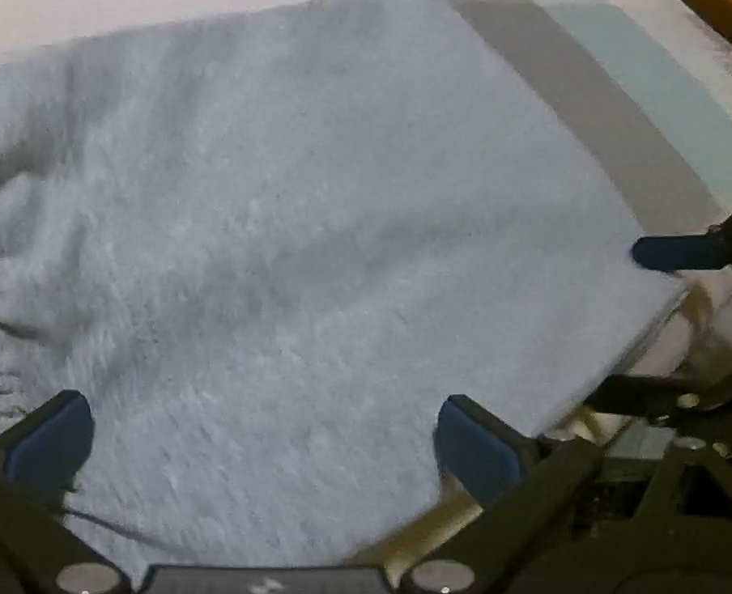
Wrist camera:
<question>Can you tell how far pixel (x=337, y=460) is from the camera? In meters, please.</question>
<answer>0.156 m</answer>
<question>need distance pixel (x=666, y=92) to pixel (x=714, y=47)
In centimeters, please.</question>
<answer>32.1 cm</answer>
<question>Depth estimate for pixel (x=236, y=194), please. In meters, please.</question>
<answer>0.193 m</answer>
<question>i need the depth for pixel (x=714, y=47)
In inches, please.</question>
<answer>27.0 in</answer>
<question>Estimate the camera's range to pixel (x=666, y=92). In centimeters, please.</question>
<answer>49.1 cm</answer>
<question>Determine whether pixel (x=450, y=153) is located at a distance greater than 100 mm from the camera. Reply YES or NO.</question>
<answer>YES</answer>
